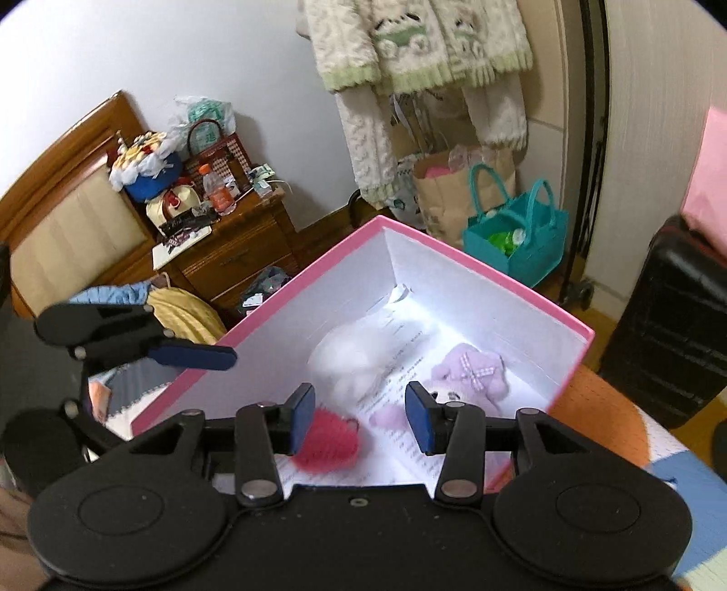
Who's closer to the camera, the point at (348, 202) or the point at (560, 366)?
A: the point at (348, 202) B: the point at (560, 366)
B
Find the distance between the point at (510, 236) and the camera.
A: 42cm B: 178cm C: 366cm D: 87cm
D
how far is the point at (247, 400) from the point at (332, 87) in real life
A: 64cm B: 45cm C: 93cm
A
I'm wondering how far the point at (296, 385) is from the point at (510, 236).
A: 41cm B: 78cm
B
how far between the point at (560, 366) and the point at (348, 202)
A: 52cm B: 31cm C: 141cm D: 85cm
C
Out of the point at (333, 181) and the point at (332, 87), which one is the farther away?
A: the point at (332, 87) B: the point at (333, 181)
B
